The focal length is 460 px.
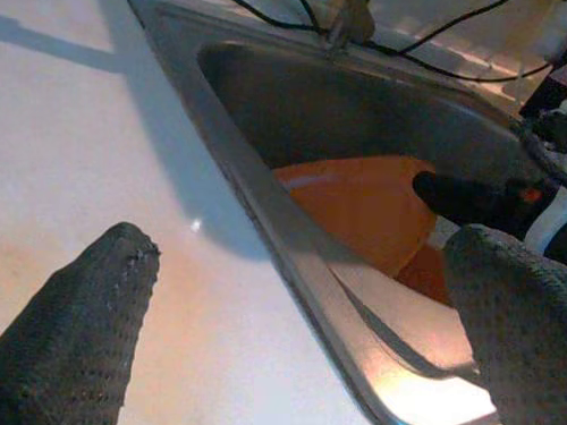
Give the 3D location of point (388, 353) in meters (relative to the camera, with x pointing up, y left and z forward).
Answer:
(-0.058, -0.043, 0.190)

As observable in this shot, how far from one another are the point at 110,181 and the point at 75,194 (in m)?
0.019

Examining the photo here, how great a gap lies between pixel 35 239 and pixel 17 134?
6.8 cm

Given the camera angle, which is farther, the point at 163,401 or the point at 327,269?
the point at 327,269

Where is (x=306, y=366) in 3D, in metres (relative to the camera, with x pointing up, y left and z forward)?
(-0.057, -0.009, 0.171)

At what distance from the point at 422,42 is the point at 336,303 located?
1.783 ft

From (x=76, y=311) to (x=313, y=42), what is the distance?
507 mm

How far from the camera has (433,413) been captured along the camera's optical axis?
0.181m

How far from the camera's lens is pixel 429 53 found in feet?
2.155

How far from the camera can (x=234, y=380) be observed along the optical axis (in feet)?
0.503

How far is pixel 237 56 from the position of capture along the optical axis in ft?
1.413

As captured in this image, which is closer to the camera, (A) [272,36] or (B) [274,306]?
(B) [274,306]

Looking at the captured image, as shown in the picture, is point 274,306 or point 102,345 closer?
point 102,345

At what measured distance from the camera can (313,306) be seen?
0.192 m

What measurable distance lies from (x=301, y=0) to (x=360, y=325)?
0.453 m

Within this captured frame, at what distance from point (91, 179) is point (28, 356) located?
15.7cm

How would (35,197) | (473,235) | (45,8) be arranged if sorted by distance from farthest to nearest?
(45,8)
(35,197)
(473,235)

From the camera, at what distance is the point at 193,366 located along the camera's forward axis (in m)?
0.151

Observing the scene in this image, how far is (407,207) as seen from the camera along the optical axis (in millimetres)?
332

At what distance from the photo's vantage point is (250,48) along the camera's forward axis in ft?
1.426

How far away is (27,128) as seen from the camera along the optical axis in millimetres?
210

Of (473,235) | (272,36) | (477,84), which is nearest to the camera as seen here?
(473,235)

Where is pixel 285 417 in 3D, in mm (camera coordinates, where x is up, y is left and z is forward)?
(-68, 0, 151)
